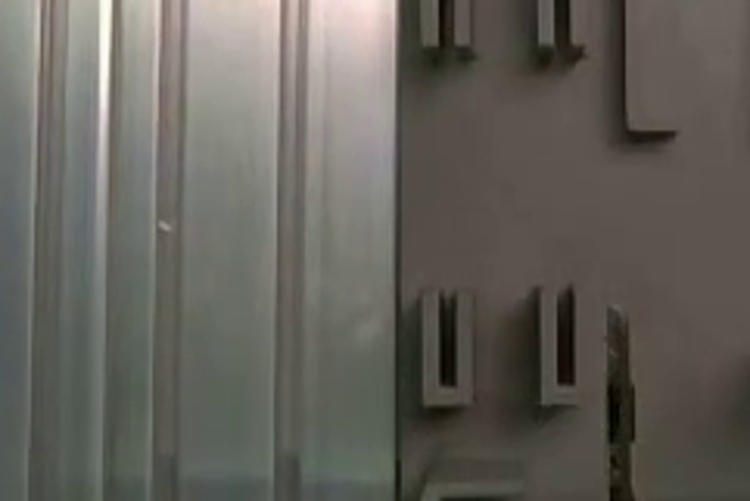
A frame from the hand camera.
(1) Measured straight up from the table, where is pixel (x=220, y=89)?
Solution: ~0.000 m.
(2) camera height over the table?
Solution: ~0.407 m.
